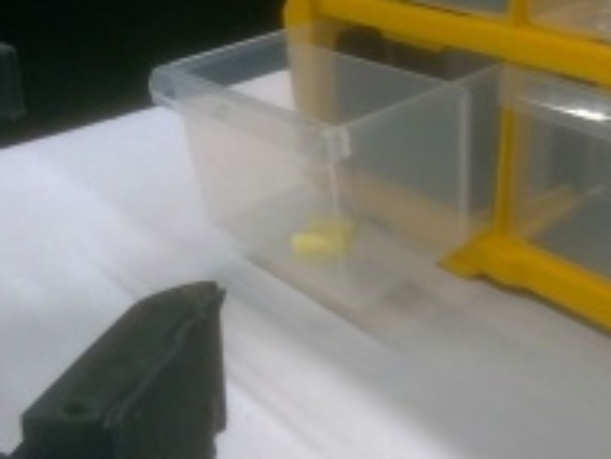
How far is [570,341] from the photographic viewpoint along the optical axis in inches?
11.46

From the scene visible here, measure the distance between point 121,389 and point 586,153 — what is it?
0.248 m

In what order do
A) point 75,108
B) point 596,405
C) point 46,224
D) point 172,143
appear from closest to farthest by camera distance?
point 596,405, point 46,224, point 172,143, point 75,108

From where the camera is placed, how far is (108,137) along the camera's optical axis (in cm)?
53.4

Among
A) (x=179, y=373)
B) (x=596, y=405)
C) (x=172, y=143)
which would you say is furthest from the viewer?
(x=172, y=143)

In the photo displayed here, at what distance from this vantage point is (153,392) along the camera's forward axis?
71 mm

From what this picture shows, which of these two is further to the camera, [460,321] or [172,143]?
[172,143]

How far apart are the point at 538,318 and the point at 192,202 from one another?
220mm

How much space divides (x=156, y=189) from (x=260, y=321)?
0.523 ft

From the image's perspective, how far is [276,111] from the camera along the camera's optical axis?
0.854 ft

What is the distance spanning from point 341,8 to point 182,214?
149 millimetres

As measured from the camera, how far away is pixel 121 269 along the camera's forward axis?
37.4cm

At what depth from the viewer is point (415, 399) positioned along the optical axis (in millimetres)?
270

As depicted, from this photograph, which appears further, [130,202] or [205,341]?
[130,202]

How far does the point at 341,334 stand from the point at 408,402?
51mm

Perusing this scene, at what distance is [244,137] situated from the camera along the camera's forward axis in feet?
0.906

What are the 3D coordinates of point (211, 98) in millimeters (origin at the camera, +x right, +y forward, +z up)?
(-36, 287, 51)

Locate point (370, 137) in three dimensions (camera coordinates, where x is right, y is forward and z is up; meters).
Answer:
(0.024, 0.250, 0.032)

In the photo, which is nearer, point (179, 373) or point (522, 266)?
point (179, 373)

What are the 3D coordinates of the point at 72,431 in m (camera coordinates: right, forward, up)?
(-0.020, 0.064, -0.018)

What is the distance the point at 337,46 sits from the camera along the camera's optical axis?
376 mm

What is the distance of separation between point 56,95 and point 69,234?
0.186 meters

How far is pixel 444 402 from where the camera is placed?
267 mm
